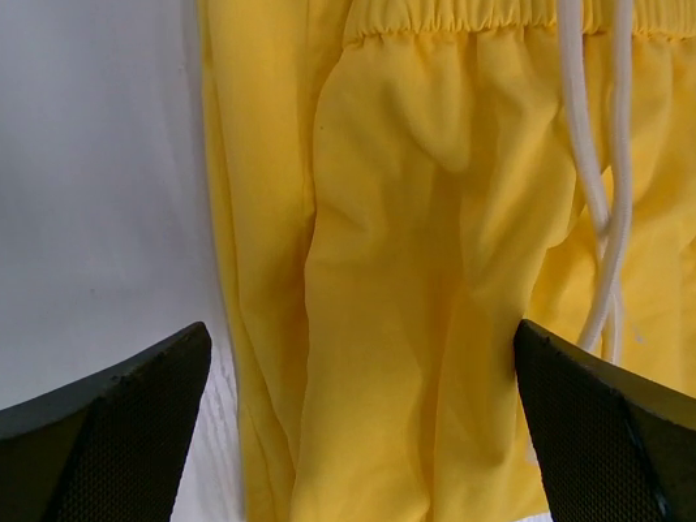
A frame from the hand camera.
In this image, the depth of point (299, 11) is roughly 14.8cm.
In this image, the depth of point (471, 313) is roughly 14.7cm.
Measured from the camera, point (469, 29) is 14.4cm away.
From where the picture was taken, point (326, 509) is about 15.1cm away.
